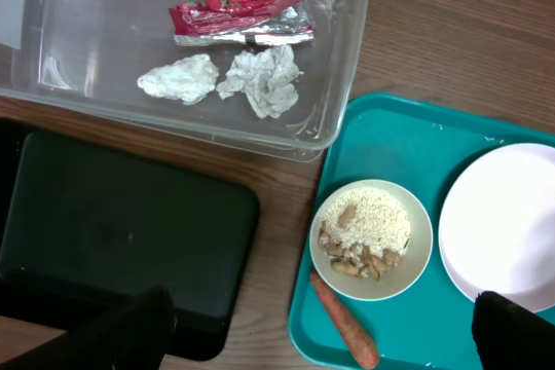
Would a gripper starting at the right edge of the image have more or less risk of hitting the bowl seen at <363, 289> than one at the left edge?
more
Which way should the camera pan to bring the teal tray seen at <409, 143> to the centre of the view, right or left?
right
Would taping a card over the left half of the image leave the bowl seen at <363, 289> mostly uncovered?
yes
